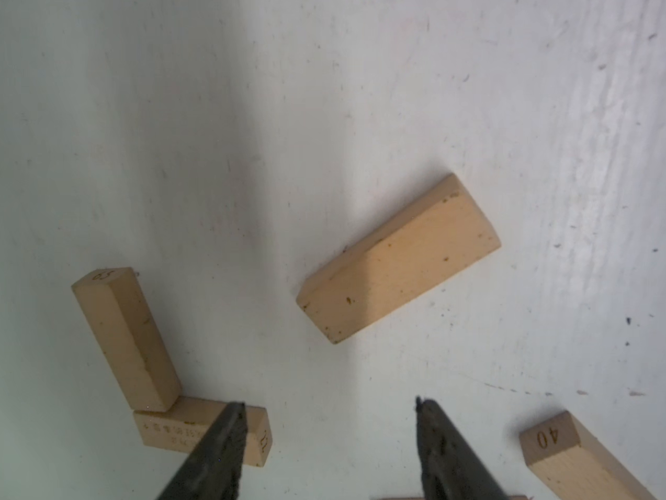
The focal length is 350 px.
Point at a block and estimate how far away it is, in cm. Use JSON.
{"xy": [438, 235], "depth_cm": 11.5}
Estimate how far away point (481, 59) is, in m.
0.10
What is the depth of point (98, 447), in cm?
24.0
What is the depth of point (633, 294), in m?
0.12
